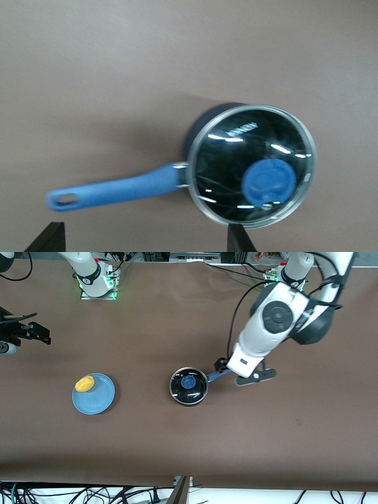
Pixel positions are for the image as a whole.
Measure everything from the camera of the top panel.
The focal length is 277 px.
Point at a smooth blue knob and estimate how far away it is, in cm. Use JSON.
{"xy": [268, 180], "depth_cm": 32.4}
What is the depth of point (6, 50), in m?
0.39
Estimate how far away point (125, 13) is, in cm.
39.6
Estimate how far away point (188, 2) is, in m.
0.40
